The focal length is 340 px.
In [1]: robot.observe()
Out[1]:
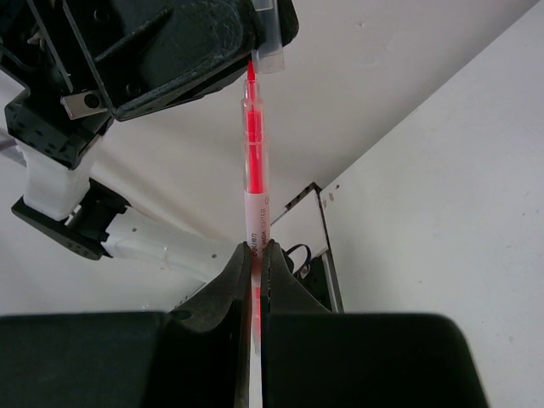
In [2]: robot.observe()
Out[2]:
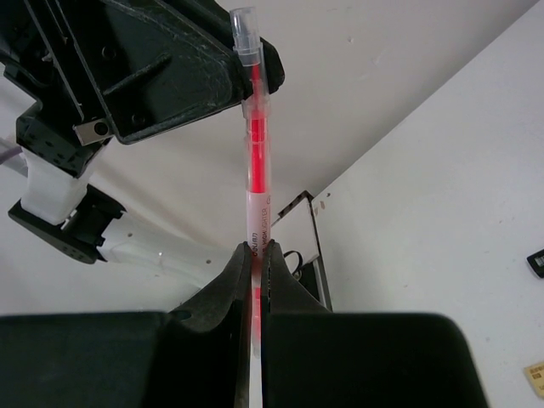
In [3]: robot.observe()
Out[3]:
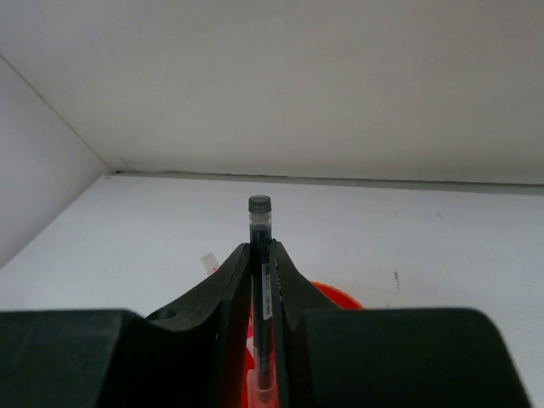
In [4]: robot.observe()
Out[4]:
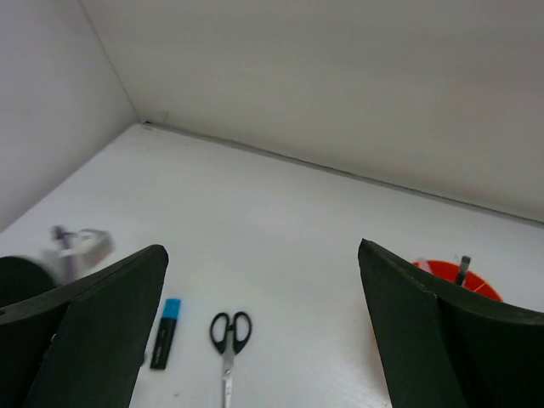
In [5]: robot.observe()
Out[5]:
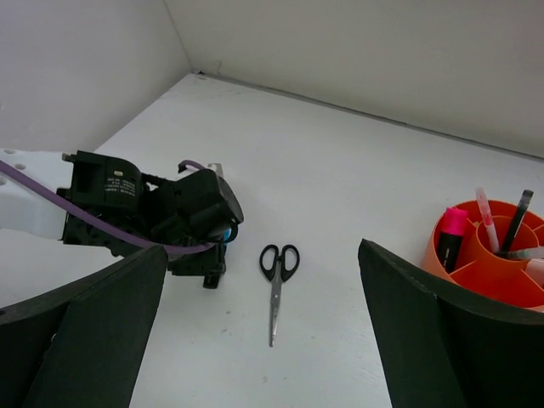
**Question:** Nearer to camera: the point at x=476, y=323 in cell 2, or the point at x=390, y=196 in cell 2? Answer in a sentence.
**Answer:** Looking at the point at x=476, y=323 in cell 2 and the point at x=390, y=196 in cell 2, the camera sits closer to the point at x=476, y=323 in cell 2.

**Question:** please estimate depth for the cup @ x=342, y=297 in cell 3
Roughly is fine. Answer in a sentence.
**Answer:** Relative to the camera, the cup @ x=342, y=297 in cell 3 sits at a depth of 22 cm.

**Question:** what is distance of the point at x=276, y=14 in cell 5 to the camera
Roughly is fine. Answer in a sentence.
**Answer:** The camera sees the point at x=276, y=14 in cell 5 at a depth of 69 cm.

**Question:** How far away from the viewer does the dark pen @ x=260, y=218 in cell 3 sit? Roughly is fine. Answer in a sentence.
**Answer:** The dark pen @ x=260, y=218 in cell 3 is at a depth of 13 cm.

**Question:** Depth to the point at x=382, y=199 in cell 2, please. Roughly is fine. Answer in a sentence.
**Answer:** Measured from the camera, the point at x=382, y=199 in cell 2 is 55 cm away.

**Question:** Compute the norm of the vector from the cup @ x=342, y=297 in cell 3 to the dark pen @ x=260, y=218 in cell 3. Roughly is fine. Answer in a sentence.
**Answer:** Going straight from the cup @ x=342, y=297 in cell 3 to the dark pen @ x=260, y=218 in cell 3 covers 11 cm.

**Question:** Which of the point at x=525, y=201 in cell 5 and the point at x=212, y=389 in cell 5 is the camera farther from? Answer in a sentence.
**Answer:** Given the point at x=525, y=201 in cell 5 and the point at x=212, y=389 in cell 5, the farther one from the lens is the point at x=212, y=389 in cell 5.

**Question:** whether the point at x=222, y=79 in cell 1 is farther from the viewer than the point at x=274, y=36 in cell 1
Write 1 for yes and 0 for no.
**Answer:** 1

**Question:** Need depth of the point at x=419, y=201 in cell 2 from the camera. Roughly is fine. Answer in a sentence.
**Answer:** Measured from the camera, the point at x=419, y=201 in cell 2 is 48 cm away.

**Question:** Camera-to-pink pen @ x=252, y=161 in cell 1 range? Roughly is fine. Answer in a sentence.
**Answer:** The pink pen @ x=252, y=161 in cell 1 sits 12 cm from the camera.

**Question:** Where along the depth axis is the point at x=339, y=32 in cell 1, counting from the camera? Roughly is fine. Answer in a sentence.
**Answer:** Measured from the camera, the point at x=339, y=32 in cell 1 is 57 cm away.

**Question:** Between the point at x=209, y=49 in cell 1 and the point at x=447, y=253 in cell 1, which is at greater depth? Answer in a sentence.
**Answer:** Out of the point at x=209, y=49 in cell 1 and the point at x=447, y=253 in cell 1, the one further from the camera is the point at x=447, y=253 in cell 1.

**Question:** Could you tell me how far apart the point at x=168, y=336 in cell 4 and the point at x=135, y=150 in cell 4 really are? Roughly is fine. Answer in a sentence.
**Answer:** The vector from the point at x=168, y=336 in cell 4 to the point at x=135, y=150 in cell 4 has a length of 51 cm.

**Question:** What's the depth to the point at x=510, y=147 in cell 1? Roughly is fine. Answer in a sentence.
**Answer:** Measured from the camera, the point at x=510, y=147 in cell 1 is 40 cm away.

